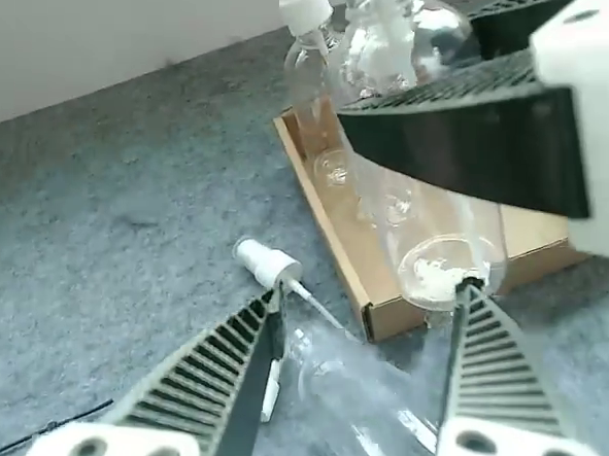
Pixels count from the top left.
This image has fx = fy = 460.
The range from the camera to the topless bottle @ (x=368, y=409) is 22 centimeters.
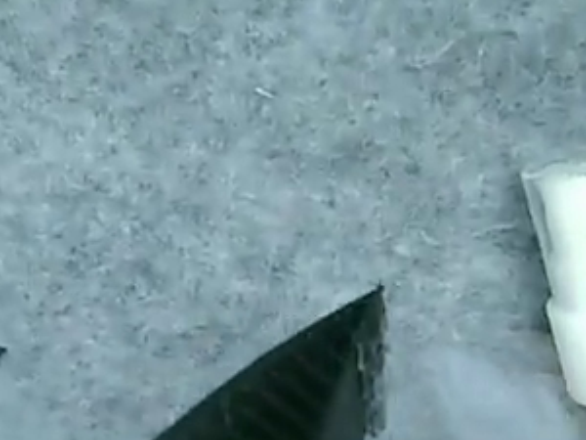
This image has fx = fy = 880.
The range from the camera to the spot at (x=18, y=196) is 17 centimeters.
